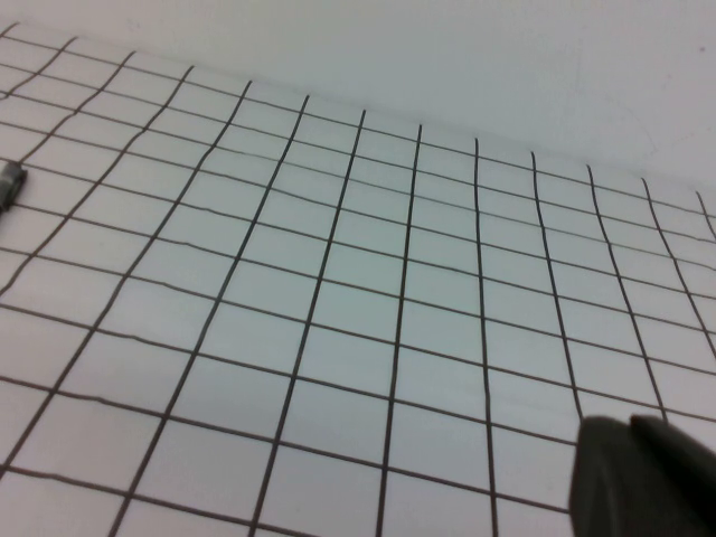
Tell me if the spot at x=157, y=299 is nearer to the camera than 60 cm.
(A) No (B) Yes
(B)
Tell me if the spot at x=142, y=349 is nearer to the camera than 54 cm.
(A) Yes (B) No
(A)
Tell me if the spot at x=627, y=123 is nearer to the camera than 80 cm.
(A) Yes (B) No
(A)
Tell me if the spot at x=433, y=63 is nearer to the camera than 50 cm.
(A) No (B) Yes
(A)
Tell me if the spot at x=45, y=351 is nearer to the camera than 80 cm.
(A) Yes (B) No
(A)
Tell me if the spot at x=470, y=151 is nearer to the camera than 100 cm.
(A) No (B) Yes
(B)
